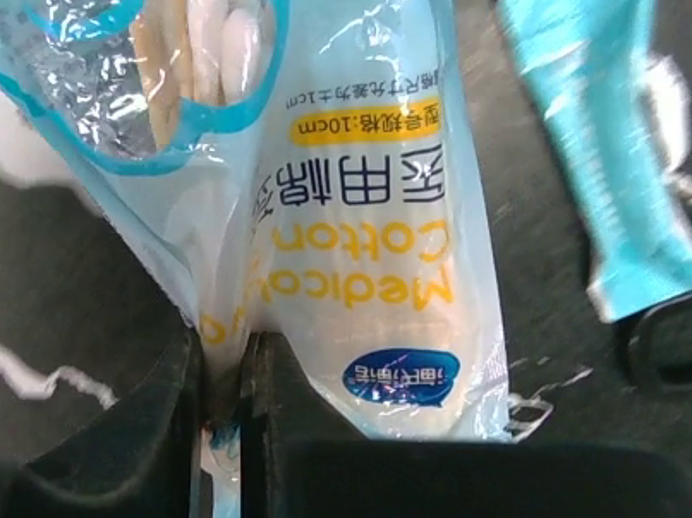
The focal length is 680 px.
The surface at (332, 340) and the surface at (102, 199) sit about 2 in from each other.
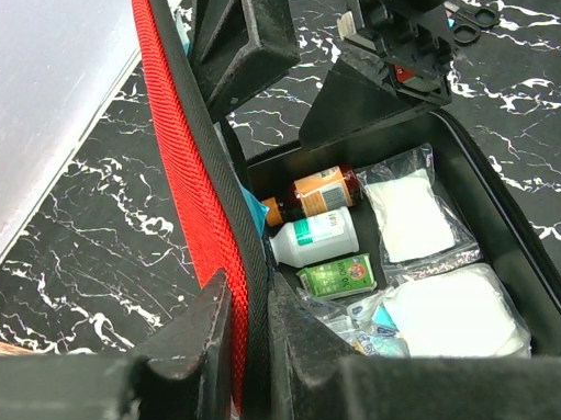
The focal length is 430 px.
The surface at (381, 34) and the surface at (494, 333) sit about 11 in from each other.
